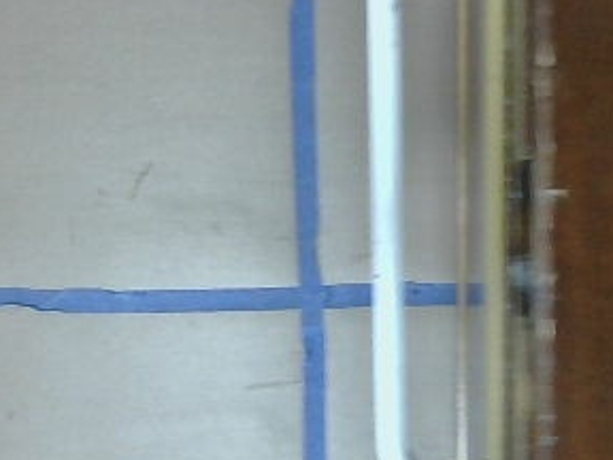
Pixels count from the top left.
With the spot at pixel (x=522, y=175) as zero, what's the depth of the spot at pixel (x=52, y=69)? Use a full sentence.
Behind the spot at pixel (x=522, y=175), at a greater camera distance, sits the spot at pixel (x=52, y=69), by 0.203 metres.
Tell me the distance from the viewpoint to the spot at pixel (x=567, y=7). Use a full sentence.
Along the camera's viewing axis, the spot at pixel (x=567, y=7) is 0.196 metres out.
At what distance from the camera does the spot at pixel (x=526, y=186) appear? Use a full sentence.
From where the picture was taken, the spot at pixel (x=526, y=186) is about 0.213 metres away.
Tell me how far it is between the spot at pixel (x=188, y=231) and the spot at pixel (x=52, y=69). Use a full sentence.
The real-world distance between the spot at pixel (x=188, y=231) and the spot at pixel (x=52, y=69) is approximately 0.087 metres.
